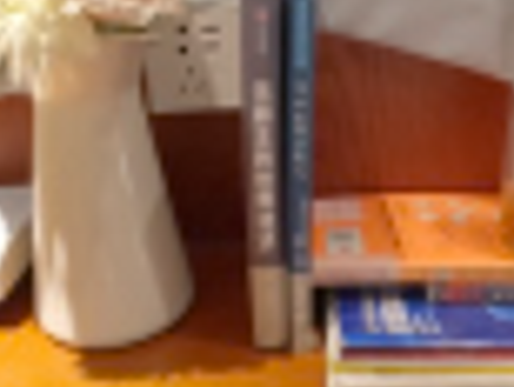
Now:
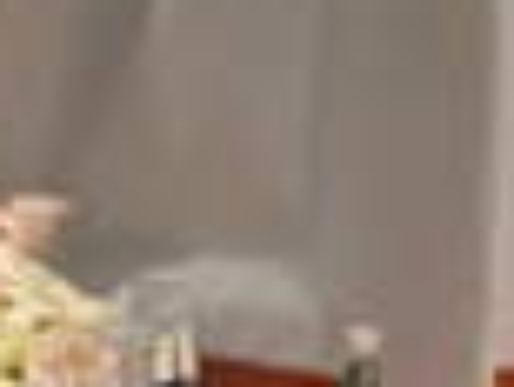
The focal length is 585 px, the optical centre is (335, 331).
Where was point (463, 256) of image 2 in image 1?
out of view
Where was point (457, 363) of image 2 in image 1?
out of view
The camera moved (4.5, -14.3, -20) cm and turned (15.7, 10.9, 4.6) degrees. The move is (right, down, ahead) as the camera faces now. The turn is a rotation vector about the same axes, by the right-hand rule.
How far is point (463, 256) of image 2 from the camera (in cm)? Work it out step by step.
Same point in image 1: out of view, so can't triangulate
Depth ≈ 59.5 cm
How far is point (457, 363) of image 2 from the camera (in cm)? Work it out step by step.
Same point in image 1: out of view, so can't triangulate
Depth ≈ 62.5 cm
